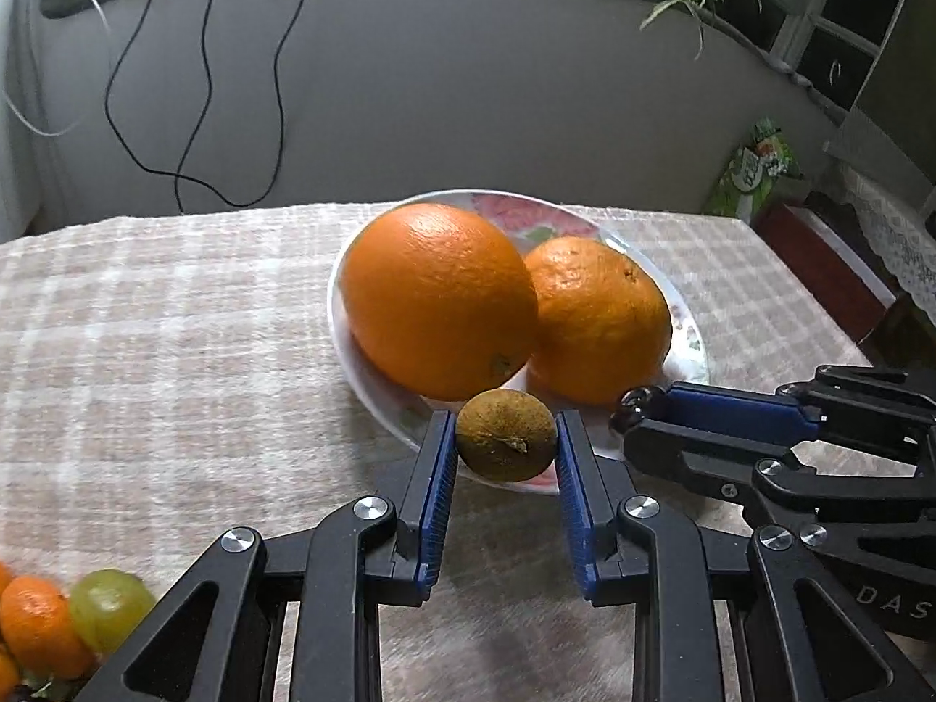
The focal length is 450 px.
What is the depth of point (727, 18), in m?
1.358
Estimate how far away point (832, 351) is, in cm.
31.1
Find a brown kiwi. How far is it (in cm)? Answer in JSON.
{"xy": [504, 434], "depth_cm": 10.7}
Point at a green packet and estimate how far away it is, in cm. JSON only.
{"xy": [766, 159], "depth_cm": 72.9}
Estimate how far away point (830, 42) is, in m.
1.366
